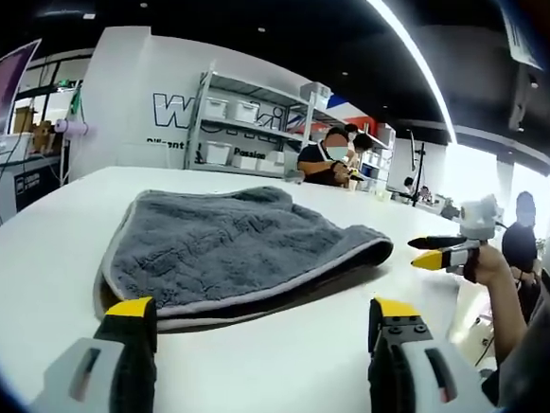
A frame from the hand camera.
**Question:** Please tell me whether the spot at column 291, row 70 or the spot at column 173, row 96 is farther from the camera. Format: JSON
**Answer:** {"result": "spot at column 291, row 70"}

**Question:** So how far away from us is the spot at column 239, row 172 in this picture (cm)? Format: JSON
**Answer:** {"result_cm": 263}

**Question:** How far does the camera sit from the spot at column 149, row 180 (cm)? Format: JSON
**Answer:** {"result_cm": 63}

**Question:** Tell me how far it is between the spot at column 291, row 70 and the spot at column 173, row 96. Answer in cm. Format: JSON
**Answer:** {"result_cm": 233}

**Question:** Estimate the distance from the camera to the spot at column 150, row 125. Answer in cm. Format: JSON
**Answer:** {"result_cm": 228}

